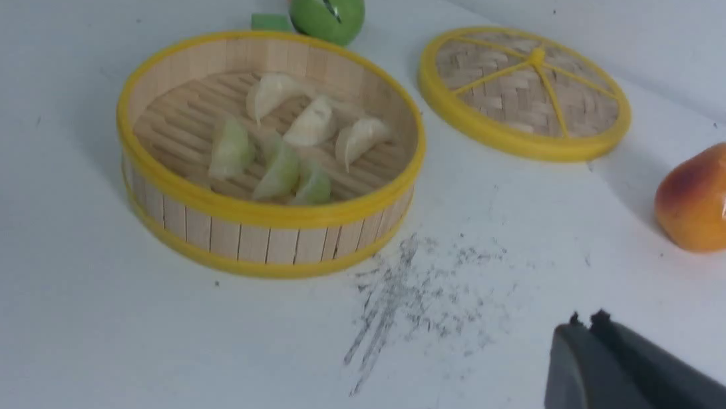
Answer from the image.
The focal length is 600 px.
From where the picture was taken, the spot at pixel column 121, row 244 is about 0.41 m away.
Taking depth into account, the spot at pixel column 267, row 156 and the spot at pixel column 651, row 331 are 0.31 m apart.
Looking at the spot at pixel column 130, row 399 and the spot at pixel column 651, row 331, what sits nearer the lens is the spot at pixel column 130, row 399.
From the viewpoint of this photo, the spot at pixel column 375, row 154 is 0.47 m away.
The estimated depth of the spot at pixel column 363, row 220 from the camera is 0.40 m.
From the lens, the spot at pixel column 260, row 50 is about 0.51 m away.
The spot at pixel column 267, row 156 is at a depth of 0.44 m.
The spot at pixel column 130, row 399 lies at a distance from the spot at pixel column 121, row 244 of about 0.12 m.
